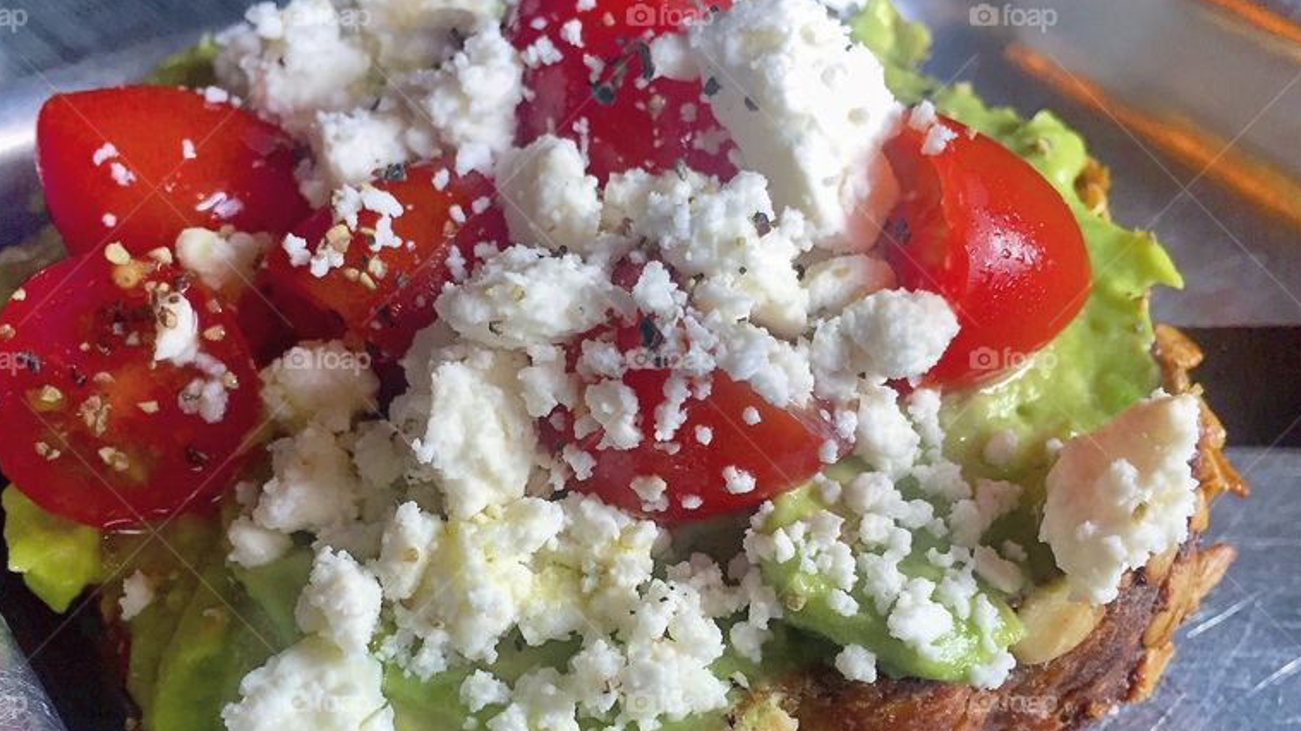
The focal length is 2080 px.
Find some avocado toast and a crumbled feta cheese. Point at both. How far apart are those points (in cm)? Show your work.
Avocado toast: at (579, 450), depth ~ 20.1 cm
Crumbled feta cheese: at (802, 108), depth ~ 20.4 cm
Difference across the image ~ 4.0 cm
Depth difference = 20.4 - 20.1 = 0.3 cm
Straight-line distance = sqrt(difference across the image**2 + depth difference**2) = sqrt(4.0**2 + 0.3**2) = 4.0 cm
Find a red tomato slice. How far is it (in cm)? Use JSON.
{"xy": [114, 392], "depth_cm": 21.2}
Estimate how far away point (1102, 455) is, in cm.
20.4
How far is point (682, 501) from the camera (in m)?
0.203
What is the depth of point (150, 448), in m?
0.212
